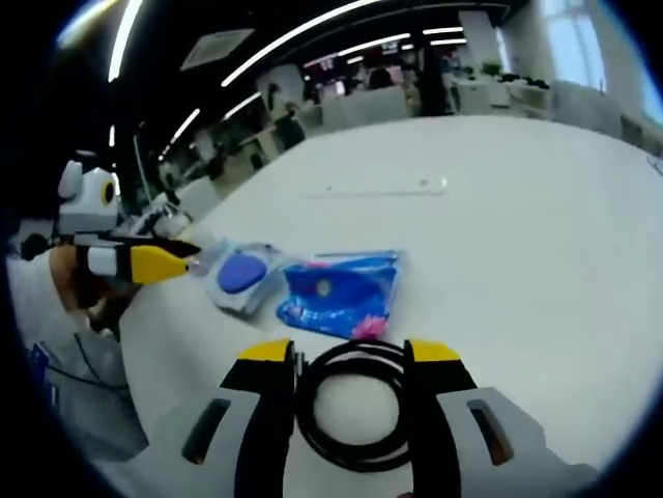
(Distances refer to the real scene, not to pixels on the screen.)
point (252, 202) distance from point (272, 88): 3.32 meters
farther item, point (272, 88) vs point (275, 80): point (275, 80)
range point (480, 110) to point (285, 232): 3.01 meters
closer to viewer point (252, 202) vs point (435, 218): point (435, 218)
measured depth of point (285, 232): 0.38 meters
